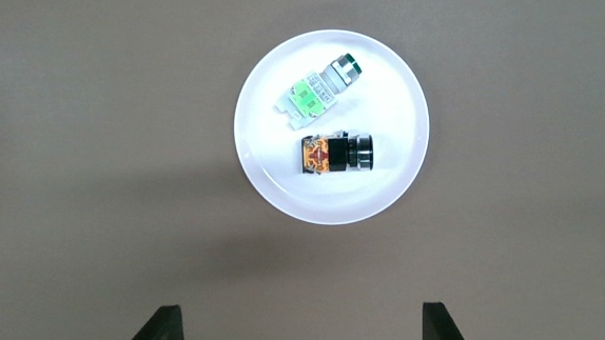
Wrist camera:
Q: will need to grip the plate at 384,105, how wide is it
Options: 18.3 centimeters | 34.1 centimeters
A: 18.3 centimeters
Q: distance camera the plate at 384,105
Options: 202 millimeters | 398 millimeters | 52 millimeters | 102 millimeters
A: 398 millimeters
